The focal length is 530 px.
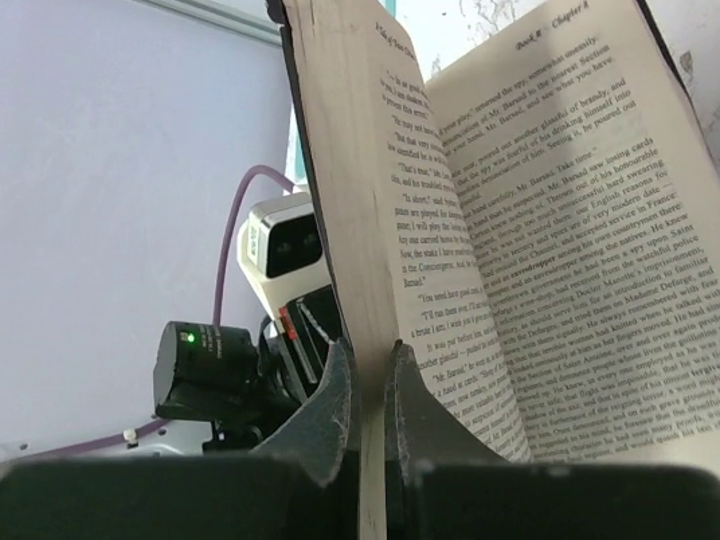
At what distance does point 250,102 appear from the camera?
3.118 feet

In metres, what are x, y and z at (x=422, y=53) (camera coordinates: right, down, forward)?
(0.068, -0.236, 0.572)

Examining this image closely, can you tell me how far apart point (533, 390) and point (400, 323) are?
135 mm

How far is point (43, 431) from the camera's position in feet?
2.612

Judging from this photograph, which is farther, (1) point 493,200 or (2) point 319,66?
(1) point 493,200

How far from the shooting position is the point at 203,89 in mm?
912

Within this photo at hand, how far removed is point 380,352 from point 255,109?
0.896m

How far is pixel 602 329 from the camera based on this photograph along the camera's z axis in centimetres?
23.9

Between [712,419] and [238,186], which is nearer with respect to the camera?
[712,419]

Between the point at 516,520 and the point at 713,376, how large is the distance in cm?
23.9

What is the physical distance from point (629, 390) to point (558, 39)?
169 millimetres

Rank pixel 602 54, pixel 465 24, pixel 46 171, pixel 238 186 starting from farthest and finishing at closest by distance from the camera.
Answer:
pixel 238 186
pixel 46 171
pixel 465 24
pixel 602 54

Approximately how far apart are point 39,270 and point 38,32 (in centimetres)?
35.0

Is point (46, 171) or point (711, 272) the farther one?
point (46, 171)

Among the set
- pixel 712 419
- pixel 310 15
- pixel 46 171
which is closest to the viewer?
pixel 310 15

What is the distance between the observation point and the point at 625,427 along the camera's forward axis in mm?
233

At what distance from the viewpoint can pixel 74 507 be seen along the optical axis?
32 mm

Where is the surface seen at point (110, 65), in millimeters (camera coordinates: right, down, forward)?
(-390, -321, 843)

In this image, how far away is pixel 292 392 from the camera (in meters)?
0.353

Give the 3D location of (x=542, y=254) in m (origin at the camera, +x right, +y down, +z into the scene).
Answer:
(0.089, -0.008, 0.253)

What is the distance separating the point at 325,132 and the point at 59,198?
80.8cm

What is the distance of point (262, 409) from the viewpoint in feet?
1.204

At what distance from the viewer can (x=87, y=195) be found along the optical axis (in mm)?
828
